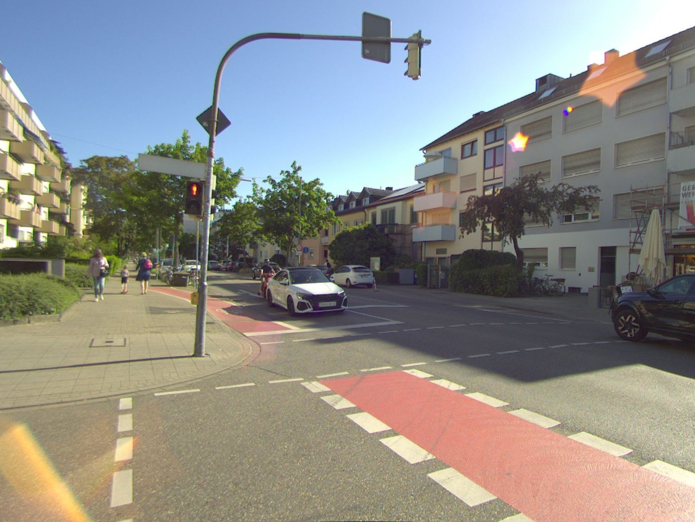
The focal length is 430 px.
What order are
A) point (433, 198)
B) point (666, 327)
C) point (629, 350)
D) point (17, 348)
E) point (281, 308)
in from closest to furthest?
point (17, 348)
point (629, 350)
point (666, 327)
point (281, 308)
point (433, 198)

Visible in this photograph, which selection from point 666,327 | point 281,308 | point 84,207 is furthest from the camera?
point 84,207

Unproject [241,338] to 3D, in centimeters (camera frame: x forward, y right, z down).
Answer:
(911, -222, 156)

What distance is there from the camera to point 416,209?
40.9 meters

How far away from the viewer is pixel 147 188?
26.8 meters

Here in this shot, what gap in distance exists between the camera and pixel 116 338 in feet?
27.1

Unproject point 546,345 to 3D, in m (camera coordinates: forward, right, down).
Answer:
(7.93, 3.78, 1.54)

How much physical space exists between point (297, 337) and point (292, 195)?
106 ft

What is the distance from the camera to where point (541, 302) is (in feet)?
57.9

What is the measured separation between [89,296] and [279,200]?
86.7 ft

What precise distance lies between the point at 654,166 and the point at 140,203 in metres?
29.9

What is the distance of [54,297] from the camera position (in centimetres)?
1067

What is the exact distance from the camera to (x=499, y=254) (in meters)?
26.0

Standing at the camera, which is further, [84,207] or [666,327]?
[84,207]

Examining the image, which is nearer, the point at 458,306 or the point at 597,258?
the point at 458,306

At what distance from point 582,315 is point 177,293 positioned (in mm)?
15600

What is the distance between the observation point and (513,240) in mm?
30031

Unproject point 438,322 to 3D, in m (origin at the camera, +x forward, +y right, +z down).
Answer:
(10.98, 2.37, 1.53)

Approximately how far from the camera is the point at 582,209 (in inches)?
1009

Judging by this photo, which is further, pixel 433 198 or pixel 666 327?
pixel 433 198

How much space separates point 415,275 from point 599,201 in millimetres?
11735

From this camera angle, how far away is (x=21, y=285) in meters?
10.00

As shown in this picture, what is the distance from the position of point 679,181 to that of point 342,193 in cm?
4349
